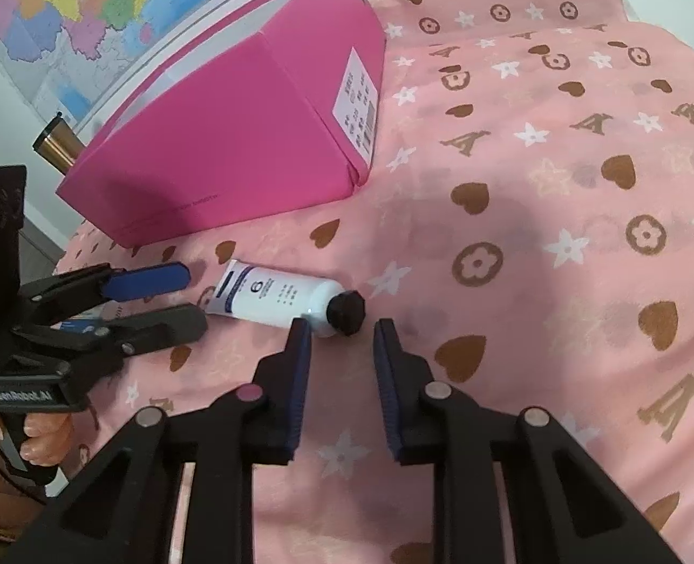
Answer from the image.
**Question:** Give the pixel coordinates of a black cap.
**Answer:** (346,311)

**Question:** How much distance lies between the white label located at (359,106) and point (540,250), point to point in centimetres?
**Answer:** 13.3

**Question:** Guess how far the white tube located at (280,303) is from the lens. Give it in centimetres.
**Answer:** 14.1

